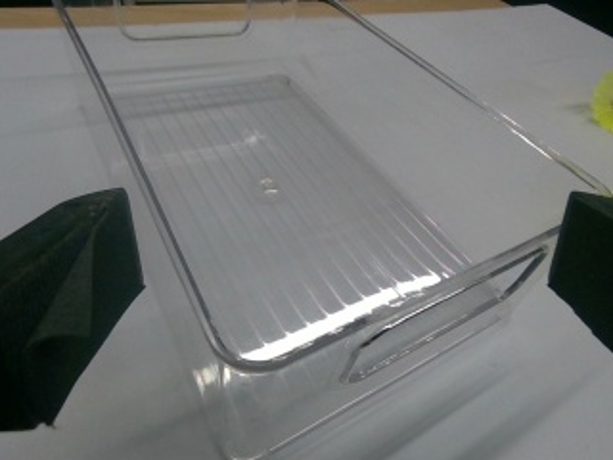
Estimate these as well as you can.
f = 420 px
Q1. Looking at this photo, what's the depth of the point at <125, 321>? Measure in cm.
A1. 17.5 cm from the camera.

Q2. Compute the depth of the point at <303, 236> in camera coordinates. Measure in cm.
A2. About 22.2 cm from the camera.

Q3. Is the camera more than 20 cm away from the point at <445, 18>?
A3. yes

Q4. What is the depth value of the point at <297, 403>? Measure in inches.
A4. Somewhere near 6.3 in.

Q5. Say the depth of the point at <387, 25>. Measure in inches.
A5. It's about 18.8 in away.

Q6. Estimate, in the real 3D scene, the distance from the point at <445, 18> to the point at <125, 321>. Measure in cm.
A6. I get 54.0 cm.

